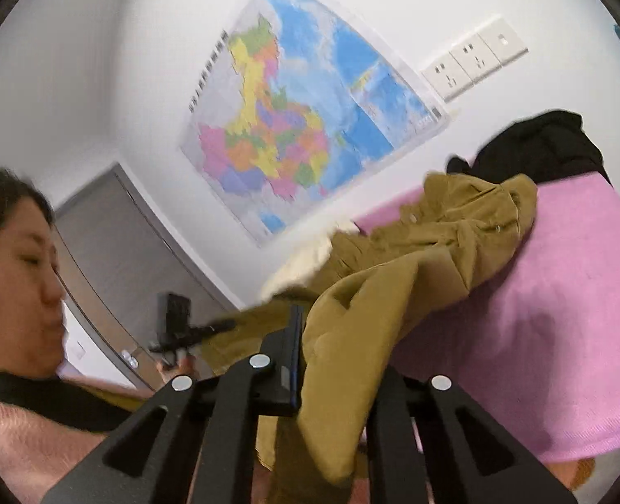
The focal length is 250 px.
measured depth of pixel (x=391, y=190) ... 66.8 cm
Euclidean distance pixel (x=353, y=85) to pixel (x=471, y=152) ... 32.4 cm
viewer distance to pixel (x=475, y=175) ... 42.3 cm
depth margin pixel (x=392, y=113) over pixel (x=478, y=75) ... 17.0 cm
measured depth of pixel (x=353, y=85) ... 52.2 cm
